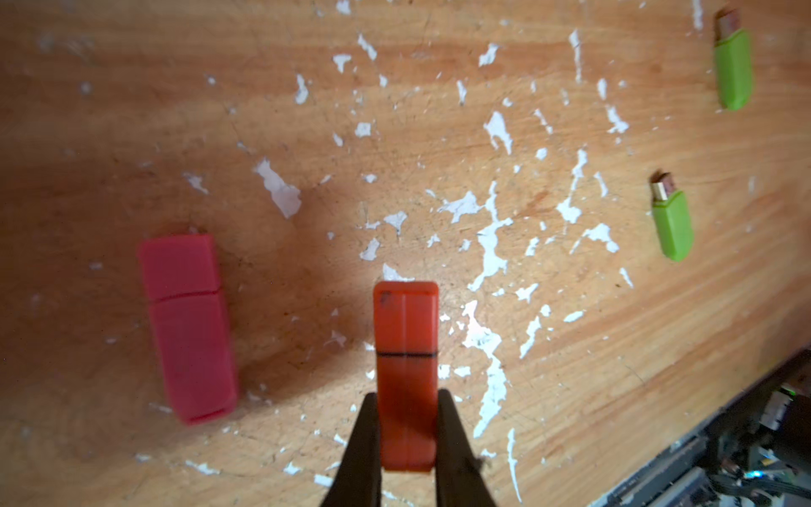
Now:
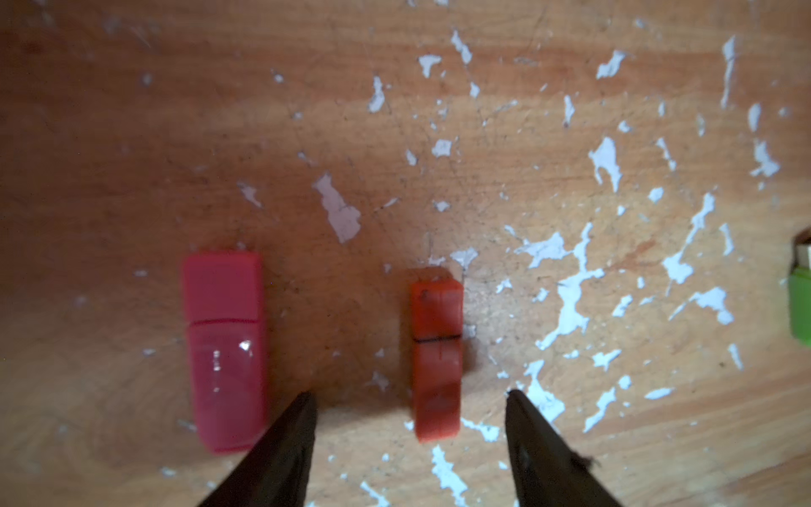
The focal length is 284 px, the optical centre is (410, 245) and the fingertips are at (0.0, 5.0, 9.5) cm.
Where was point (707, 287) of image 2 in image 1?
[594, 224]
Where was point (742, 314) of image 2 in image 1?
[625, 242]
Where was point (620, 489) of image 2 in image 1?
[558, 404]
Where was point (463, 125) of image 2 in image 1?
[378, 109]
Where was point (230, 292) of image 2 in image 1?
[188, 269]
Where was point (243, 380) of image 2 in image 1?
[210, 349]
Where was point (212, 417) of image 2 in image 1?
[183, 389]
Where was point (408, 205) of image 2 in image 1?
[341, 180]
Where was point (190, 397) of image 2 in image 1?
[159, 375]
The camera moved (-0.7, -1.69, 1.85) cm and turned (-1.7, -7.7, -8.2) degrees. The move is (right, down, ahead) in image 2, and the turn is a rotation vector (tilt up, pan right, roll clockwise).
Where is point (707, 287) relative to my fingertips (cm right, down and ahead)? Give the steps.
Match in image 1: (594, 224)
Lens distortion: small
Corrected for the turn = (594, 224) rotated by (1.7, 7.7, 8.2) degrees = (656, 245)
Disparity in x = 656 - 707 = -51 px
Pixels from centre = 656 - 410 = 246 px
Depth = (focal length · move right - pixels from centre · move ahead) / disparity = (284 · (-0.7) - 246 · 1.85) / (-51) = (-198.8 - 455.1) / (-51) = -653.9 / (-51) = 12.8 cm
Right of the camera = (x - centre x) · depth / focal length = (707 - 410) · 12.8 / 284 = 13.4 cm
Down from the camera = (y - centre y) · depth / focal length = (287 - 245) · 12.8 / 284 = 1.9 cm
Offset = (right, down, depth) - fingertips = (13.4, 1.9, 12.8) - (0.0, 5.0, 9.5) = (13.4, -3.1, 3.3) cm
Is that point where the fingertips would close? no
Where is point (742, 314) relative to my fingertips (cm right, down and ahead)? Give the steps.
Match in image 1: (625, 242)
Lens distortion: small
Corrected for the turn = (625, 242) rotated by (1.7, 7.7, 8.2) degrees = (690, 270)
Disparity in x = 690 - 742 = -52 px
Pixels from centre = 690 - 410 = 280 px
Depth = (focal length · move right - pixels from centre · move ahead) / disparity = (284 · (-0.7) - 280 · 1.85) / (-52) = (-198.8 - 518) / (-52) = -716.8 / (-52) = 13.8 cm
Right of the camera ≈ 16.2 cm
Down from the camera ≈ 3.2 cm
Offset = (right, down, depth) - fingertips = (16.2, 3.2, 13.8) - (0.0, 5.0, 9.5) = (16.2, -1.8, 4.3) cm
Is that point where the fingertips would close? no
